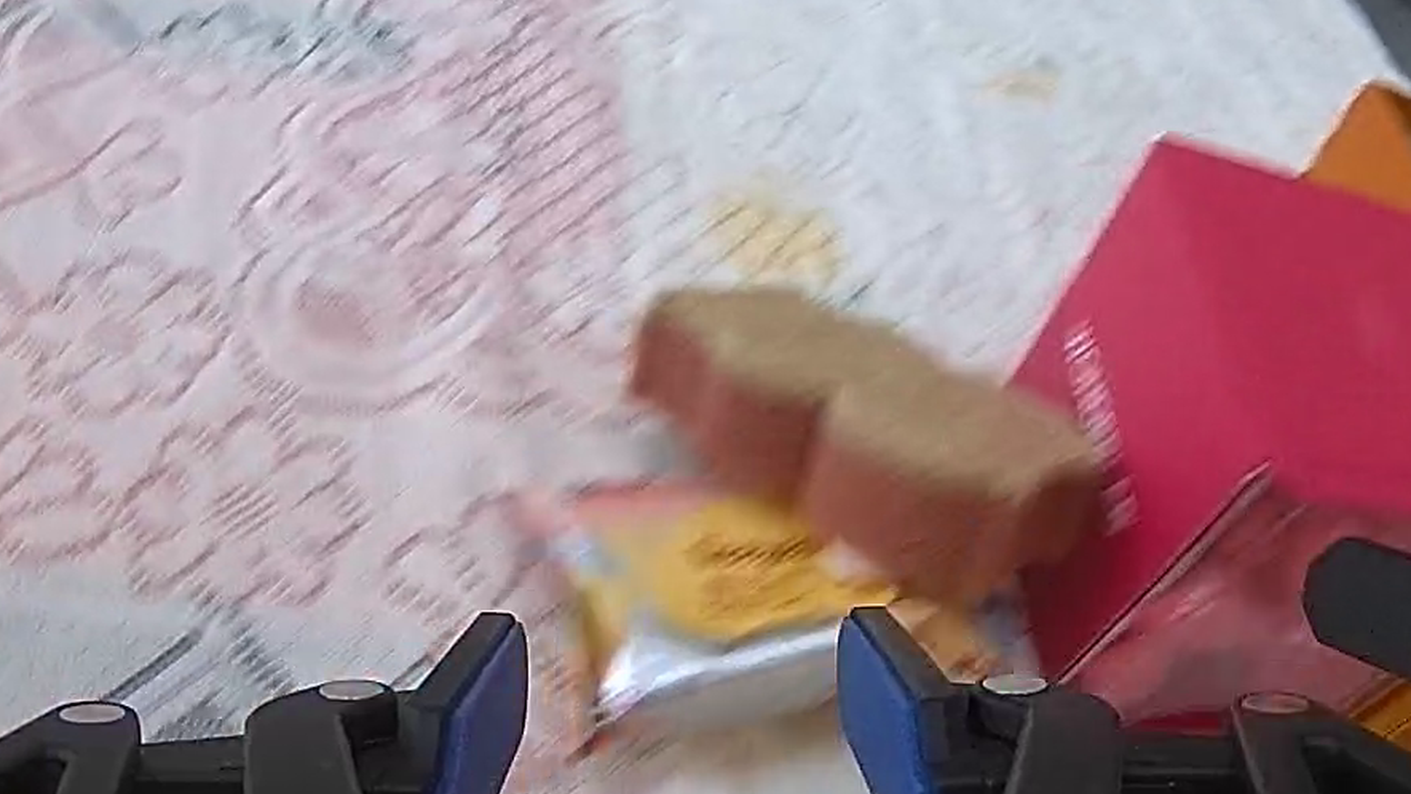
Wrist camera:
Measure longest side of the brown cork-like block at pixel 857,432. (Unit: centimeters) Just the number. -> 12.6
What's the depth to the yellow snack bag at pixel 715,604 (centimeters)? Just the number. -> 27.0
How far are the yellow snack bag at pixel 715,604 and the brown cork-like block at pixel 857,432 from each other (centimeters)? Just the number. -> 5.1
